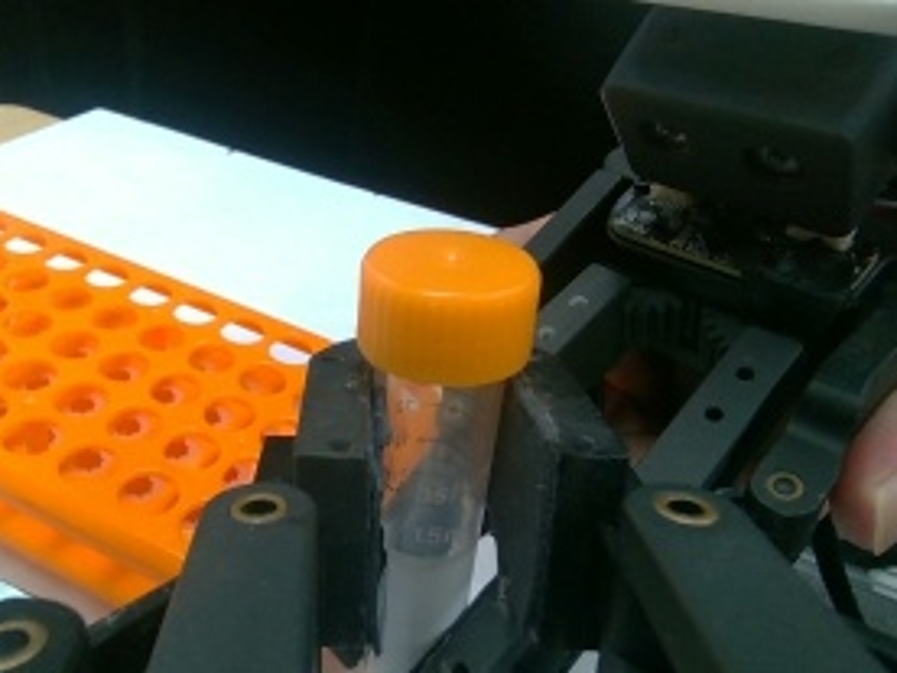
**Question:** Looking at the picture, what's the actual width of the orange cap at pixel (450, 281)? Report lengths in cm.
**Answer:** 2.0 cm

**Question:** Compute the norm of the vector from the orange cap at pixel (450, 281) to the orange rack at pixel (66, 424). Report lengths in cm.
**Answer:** 18.3 cm

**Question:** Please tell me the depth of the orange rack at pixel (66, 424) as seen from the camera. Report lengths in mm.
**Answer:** 229 mm

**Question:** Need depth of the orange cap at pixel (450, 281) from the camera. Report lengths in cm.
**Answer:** 8.1 cm

